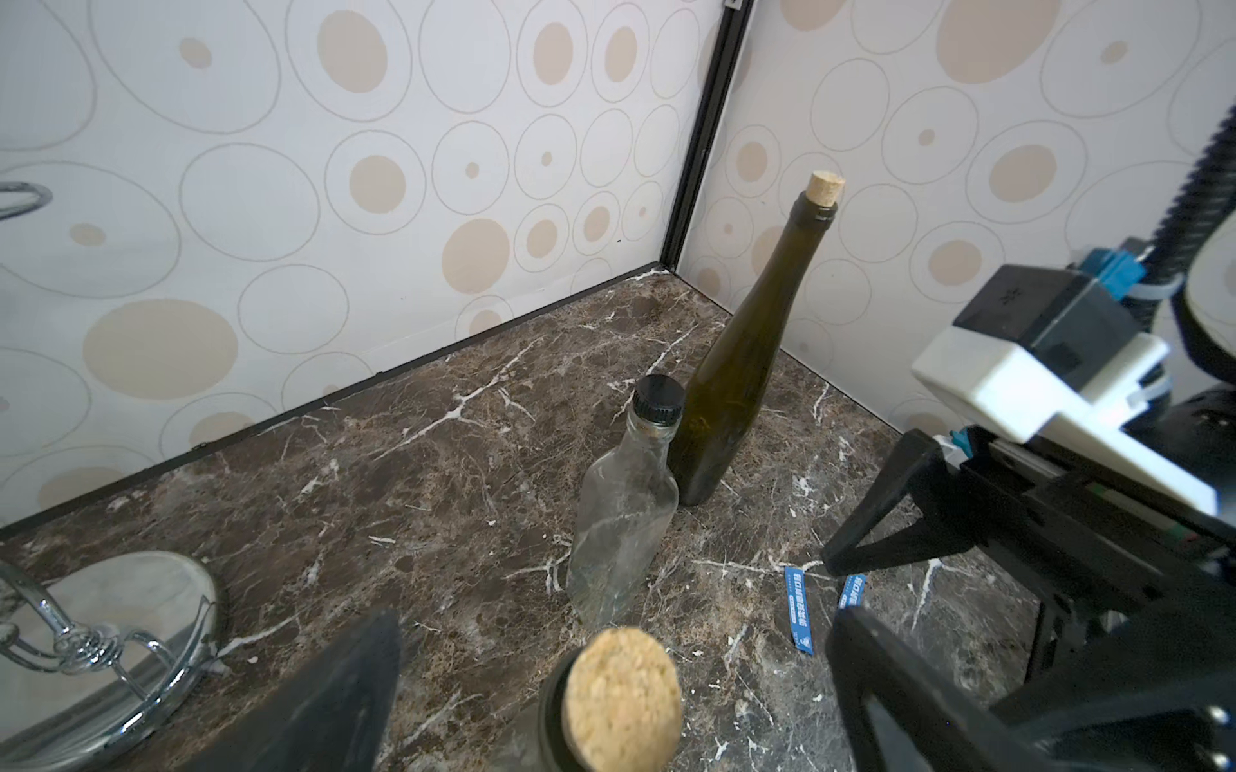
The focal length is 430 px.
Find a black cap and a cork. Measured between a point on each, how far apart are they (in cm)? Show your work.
Black cap: at (658, 397), depth ≈ 23.1 cm
Cork: at (624, 695), depth ≈ 8.0 cm
Difference in the image plane ≈ 5.2 cm
Depth difference = 23.1 − 8.0 = 15.1 cm
Total distance = √(difference in the image plane² + depth difference²) = √(5.2² + 15.1²) = 16.0 cm
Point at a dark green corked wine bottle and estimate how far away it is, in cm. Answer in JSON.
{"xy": [727, 384], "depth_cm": 38.8}
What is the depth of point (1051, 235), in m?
0.51
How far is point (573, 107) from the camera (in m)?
0.57
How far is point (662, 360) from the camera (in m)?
0.67
